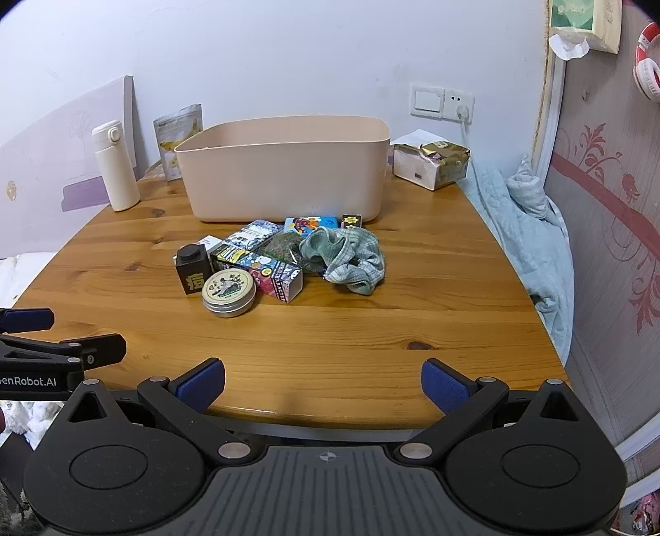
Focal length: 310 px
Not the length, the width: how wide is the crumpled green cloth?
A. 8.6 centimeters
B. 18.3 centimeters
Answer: A
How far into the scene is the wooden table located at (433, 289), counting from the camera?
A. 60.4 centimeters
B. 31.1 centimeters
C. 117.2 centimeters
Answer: B
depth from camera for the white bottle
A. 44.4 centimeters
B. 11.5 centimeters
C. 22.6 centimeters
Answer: A
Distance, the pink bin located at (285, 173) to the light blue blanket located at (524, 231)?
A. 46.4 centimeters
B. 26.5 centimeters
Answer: A
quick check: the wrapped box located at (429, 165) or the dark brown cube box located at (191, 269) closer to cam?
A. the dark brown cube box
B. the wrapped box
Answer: A
